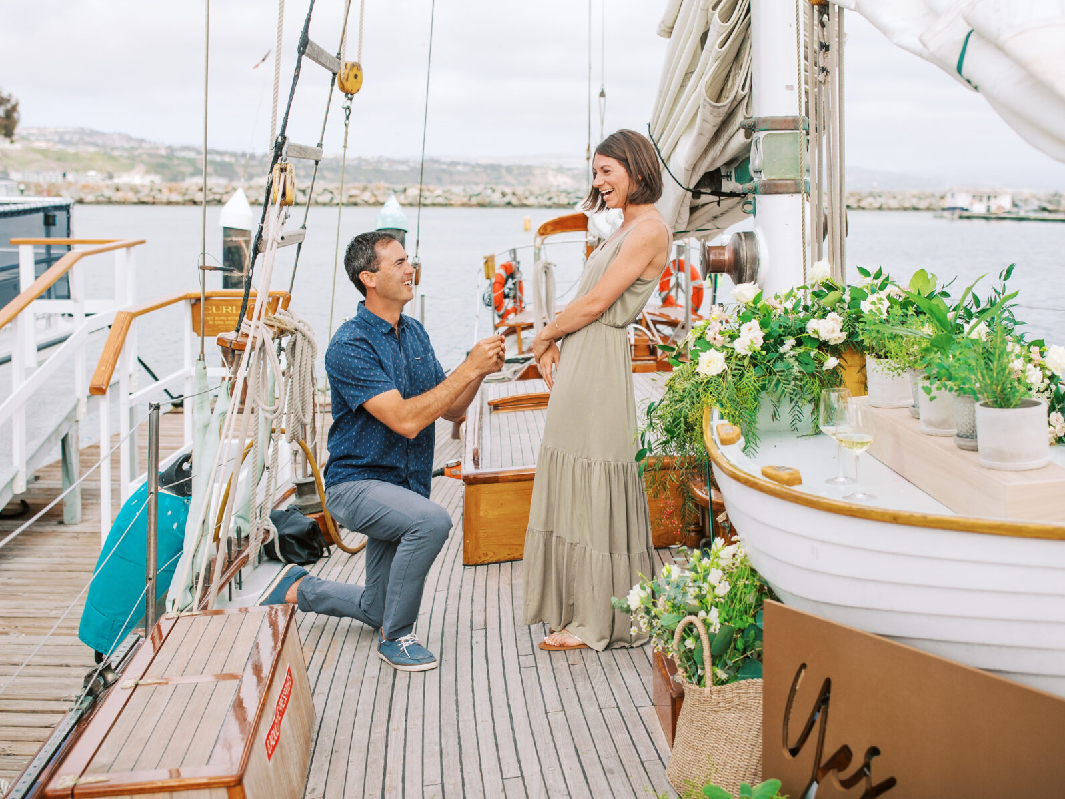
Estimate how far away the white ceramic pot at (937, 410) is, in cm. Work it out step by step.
Edge pixels: (923, 377), (925, 434)
True span ≈ 11.5 cm
Apparent span = √((925 - 923)² + (434 - 377)²) = 57 px
Focal length ≈ 880 px
Depth = focal length × true span / apparent span = 880 × 11.5 / 57 = 177.5 cm
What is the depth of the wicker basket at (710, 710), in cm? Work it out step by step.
Edge pixels: (696, 616), (696, 793)
True span ≈ 38.0 cm
Apparent span = 793 - 616 = 177 px
Depth = focal length × true span / apparent span = 880 × 38.0 / 177 = 188.9 cm
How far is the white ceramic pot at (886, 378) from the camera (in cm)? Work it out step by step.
Edge pixels: (889, 360), (889, 408)
True span ≈ 11.1 cm
Apparent span = 408 - 360 = 48 px
Depth = focal length × true span / apparent span = 880 × 11.1 / 48 = 203.5 cm
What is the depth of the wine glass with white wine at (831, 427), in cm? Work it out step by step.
Edge pixels: (834, 387), (837, 484)
True span ≈ 20.5 cm
Apparent span = √((837 - 834)² + (484 - 387)²) = 97 px
Depth = focal length × true span / apparent span = 880 × 20.5 / 97 = 186.0 cm
